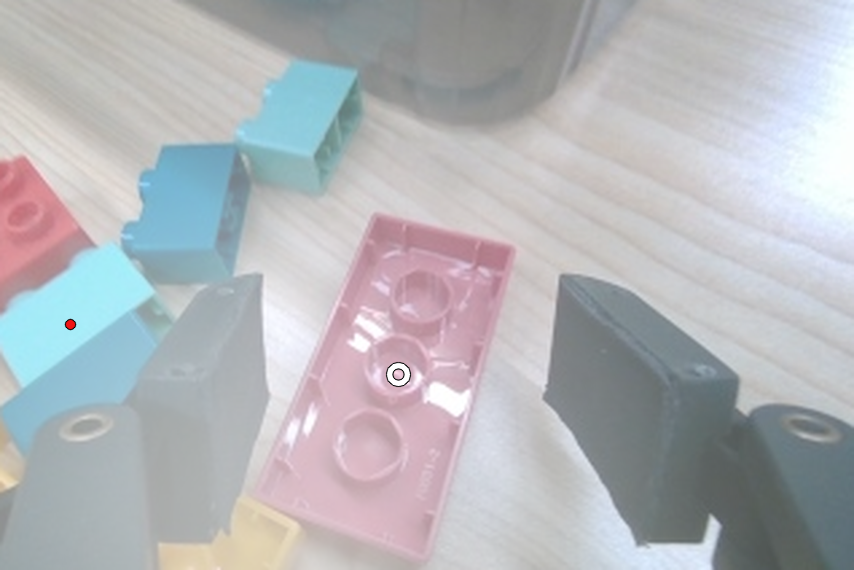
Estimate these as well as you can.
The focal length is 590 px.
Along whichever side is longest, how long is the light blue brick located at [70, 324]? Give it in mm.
31 mm
